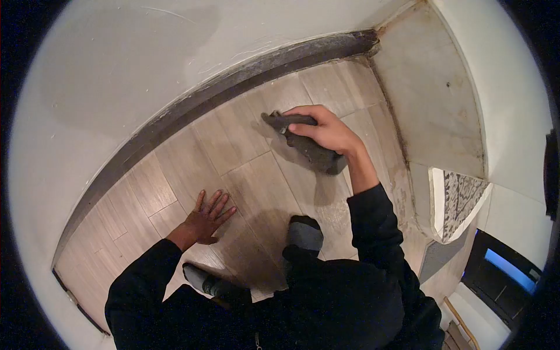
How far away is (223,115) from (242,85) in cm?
9.6

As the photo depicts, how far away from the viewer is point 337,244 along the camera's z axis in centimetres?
51.9

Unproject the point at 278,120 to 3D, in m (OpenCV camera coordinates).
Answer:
(-0.008, -0.101, 0.329)

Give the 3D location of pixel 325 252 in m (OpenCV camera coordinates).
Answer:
(0.135, 0.246, 0.524)

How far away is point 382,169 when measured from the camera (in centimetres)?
50.1

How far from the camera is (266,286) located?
0.474m

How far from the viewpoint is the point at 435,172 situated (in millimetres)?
408

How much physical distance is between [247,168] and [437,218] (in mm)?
665

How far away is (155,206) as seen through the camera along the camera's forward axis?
0.442 metres

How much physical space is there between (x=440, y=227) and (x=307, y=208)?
55.1 cm

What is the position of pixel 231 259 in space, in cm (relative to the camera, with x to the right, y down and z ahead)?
(-15.9, 25.8, 49.2)

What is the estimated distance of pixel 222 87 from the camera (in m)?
0.336

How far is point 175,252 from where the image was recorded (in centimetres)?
29.7

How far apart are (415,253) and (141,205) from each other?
1117 mm

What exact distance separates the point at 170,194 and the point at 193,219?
12.7 centimetres

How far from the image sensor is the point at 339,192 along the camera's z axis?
493 millimetres

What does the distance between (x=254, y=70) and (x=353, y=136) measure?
244 mm

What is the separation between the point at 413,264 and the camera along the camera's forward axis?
0.627m
